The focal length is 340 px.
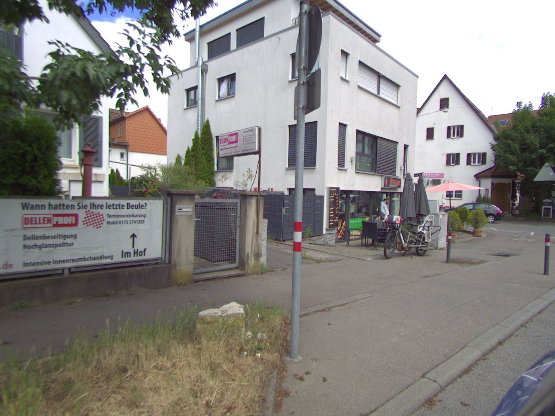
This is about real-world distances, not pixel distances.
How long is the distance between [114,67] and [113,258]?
3.83 m

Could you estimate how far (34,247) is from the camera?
14.0 feet

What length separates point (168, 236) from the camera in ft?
17.8

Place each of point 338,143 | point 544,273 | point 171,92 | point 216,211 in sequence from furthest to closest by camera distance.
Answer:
point 338,143
point 544,273
point 216,211
point 171,92

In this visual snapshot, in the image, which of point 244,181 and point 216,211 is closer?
point 216,211

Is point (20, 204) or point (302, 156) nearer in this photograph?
point (20, 204)

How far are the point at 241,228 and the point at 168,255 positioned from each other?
1.56 meters

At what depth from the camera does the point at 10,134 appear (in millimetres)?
4080

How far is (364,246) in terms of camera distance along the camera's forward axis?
12223mm

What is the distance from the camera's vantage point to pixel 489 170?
1226 inches

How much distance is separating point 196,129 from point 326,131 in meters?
6.43

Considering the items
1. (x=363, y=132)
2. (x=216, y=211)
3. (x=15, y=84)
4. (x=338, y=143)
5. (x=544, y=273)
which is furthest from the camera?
(x=363, y=132)

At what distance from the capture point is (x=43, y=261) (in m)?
4.31

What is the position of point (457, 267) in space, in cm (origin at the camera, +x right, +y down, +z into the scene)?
(420, 133, 835)

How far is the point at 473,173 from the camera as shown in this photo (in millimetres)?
32244

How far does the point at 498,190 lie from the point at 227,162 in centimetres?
2510

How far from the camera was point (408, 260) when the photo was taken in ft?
29.2

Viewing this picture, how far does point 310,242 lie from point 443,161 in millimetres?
26880

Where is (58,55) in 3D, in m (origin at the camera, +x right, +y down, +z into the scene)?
(-1.01, -0.68, 1.52)

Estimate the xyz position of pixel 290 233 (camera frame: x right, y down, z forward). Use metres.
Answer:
(0.39, 0.79, 11.29)

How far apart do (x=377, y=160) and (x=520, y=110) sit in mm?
20175

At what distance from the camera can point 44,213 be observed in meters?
4.29

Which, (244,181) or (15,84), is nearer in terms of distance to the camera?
(15,84)
